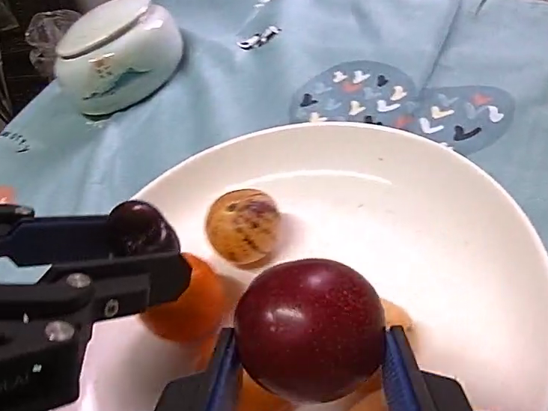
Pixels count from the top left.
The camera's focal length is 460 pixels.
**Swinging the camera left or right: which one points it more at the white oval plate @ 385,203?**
Right

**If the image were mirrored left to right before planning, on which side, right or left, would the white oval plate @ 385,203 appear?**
Left

